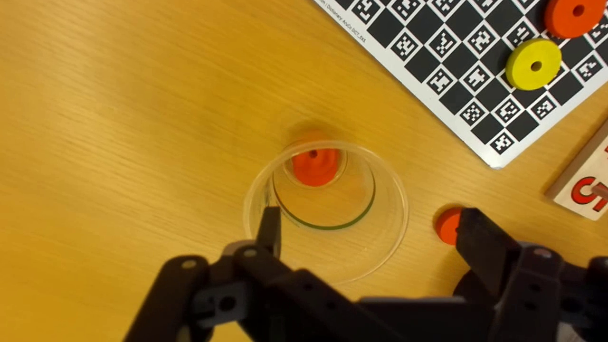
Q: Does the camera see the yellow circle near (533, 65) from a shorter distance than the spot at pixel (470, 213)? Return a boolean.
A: false
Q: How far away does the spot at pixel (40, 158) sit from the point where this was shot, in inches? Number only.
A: 11
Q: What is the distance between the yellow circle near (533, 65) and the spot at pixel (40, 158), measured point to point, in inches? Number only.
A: 16
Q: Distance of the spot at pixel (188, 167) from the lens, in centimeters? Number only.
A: 30
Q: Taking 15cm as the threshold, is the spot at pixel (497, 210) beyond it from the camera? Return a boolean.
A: true
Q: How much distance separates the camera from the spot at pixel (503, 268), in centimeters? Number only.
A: 13
